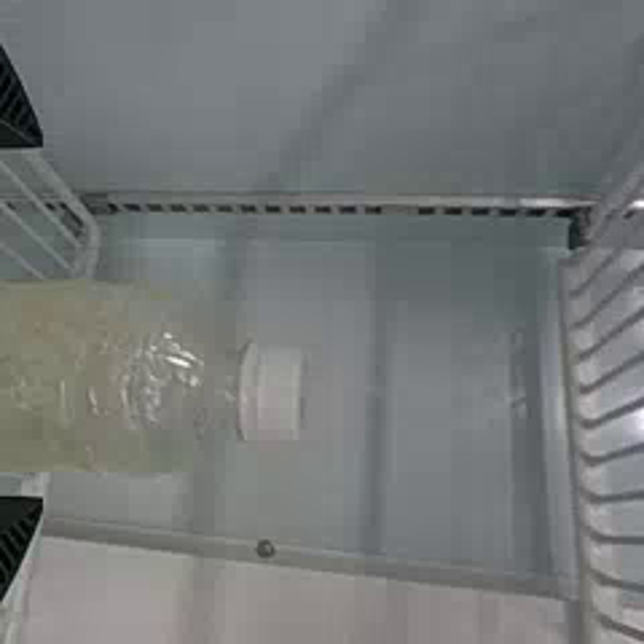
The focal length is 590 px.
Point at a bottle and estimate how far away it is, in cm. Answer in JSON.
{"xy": [20, 377], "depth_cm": 16.6}
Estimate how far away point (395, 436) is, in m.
0.32
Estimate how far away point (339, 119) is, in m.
0.26
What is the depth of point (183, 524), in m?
0.32
